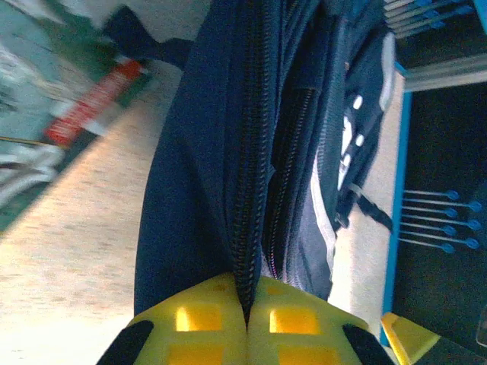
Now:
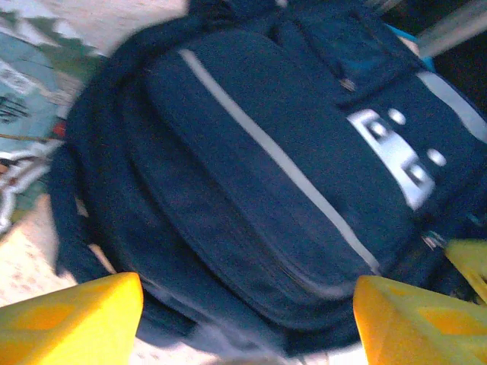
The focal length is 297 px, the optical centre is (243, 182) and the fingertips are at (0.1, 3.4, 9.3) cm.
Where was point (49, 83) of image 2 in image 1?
[46, 70]
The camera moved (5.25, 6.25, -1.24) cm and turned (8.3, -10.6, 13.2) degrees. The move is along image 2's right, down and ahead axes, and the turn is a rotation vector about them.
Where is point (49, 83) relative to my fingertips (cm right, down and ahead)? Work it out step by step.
Match in image 1: (46, 70)
Lens distortion: small
Corrected for the turn = (46, 70) rotated by (-8.3, 10.6, -13.2) degrees = (109, 160)
Disparity in y = 160 - 83 = 77 px
Pixels from centre = 160 - 182 = -22 px
Depth = (focal length * move down - pixels from centre * move ahead) / disparity = (297 * 6.25 - (-22) * (-1.24)) / 77 = (1856.25 - 27.28) / 77 = 1828.97 / 77 = 23.8 cm
Right of the camera: about -15.7 cm
Down from the camera: about -8.0 cm
Offset = (right, down, depth) - fingertips = (-15.7, -8.0, 23.8) - (0.1, 3.4, 9.3) = (-15.8, -11.4, 14.5) cm
Would the fingertips close on that exact spot? no
